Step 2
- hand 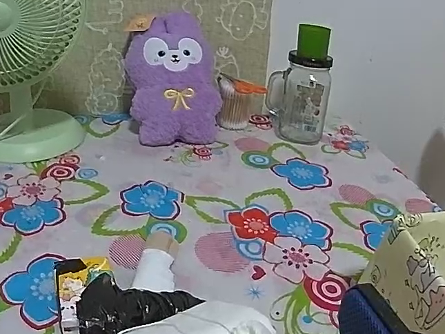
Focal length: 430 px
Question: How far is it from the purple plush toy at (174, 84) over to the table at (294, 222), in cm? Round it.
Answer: Around 28 cm, point to point.

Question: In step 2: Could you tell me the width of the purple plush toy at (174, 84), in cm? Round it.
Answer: That'd be about 14 cm.

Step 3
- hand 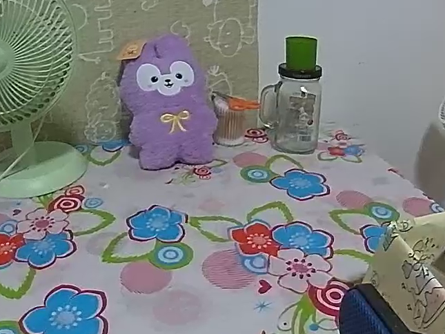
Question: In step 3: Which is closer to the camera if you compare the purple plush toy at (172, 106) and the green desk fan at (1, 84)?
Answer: That would be the green desk fan.

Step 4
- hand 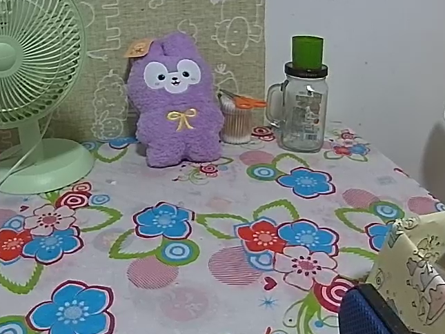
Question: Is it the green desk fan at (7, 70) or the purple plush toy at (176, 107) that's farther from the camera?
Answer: It would be the purple plush toy.

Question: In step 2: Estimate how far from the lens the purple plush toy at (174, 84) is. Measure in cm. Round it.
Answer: Looks like 62 cm.

